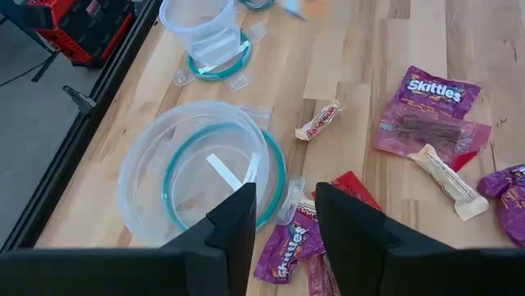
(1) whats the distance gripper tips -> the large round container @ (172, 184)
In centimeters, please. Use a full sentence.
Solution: Distance from the claw tips to the large round container @ (172, 184) is estimated at 28.5 cm.
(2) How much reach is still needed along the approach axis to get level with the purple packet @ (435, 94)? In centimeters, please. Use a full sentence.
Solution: To be level with the purple packet @ (435, 94), the gripper must still advance 23.6 cm.
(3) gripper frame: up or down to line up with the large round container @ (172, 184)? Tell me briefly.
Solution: It's down in the gripper's frame.
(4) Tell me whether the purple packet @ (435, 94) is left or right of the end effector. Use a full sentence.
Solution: Relative to my fingers, the purple packet @ (435, 94) is on my right.
